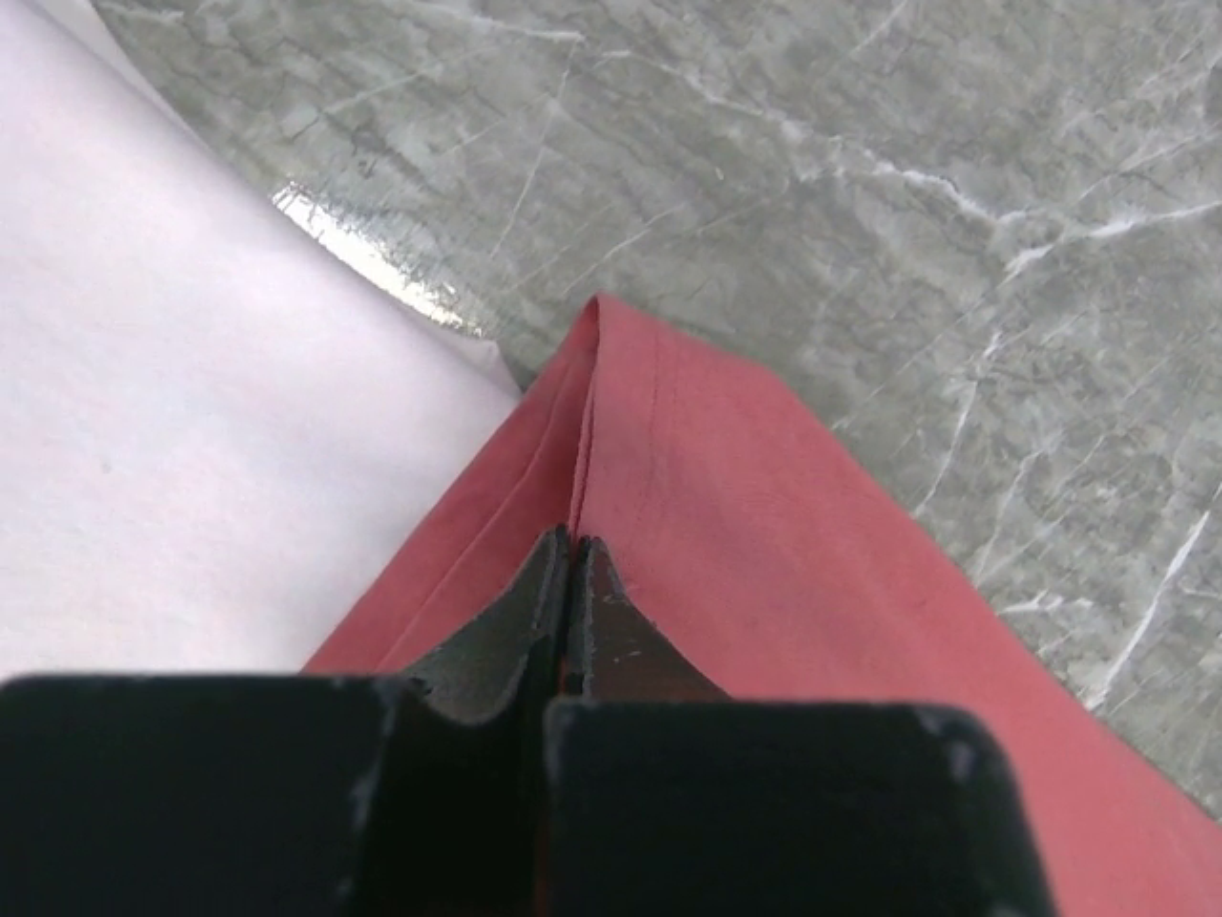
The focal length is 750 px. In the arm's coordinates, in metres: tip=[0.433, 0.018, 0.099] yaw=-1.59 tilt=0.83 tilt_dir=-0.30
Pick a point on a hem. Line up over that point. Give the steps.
Hem: pixel (631, 440)
Where the gripper would land: (533, 515)
Gap right in the picture ≈ 0.029 m
Gap up in the picture ≈ 0.019 m
Picture right, in the arm's axes = (cos(yaw), sin(yaw)) = (cos(-1.59), sin(-1.59)) = (-0.019, -1.000)
Picture up, in the arm's axes = (-sin(yaw), cos(yaw)) = (1.000, -0.019)
Move = gap right · picture right + gap up · picture up = 0.029 · (-0.019, -1.000) + 0.019 · (1.000, -0.019) = (0.018, -0.029) m
New position = tip + move = (0.433, 0.018) + (0.018, -0.029) = (0.451, -0.011) m
Distance to move = √(0.018² + (-0.029)²) = 0.034 m
Lined up before the move (within 0.02 m)? 0.034 ≥ 0.02, so no
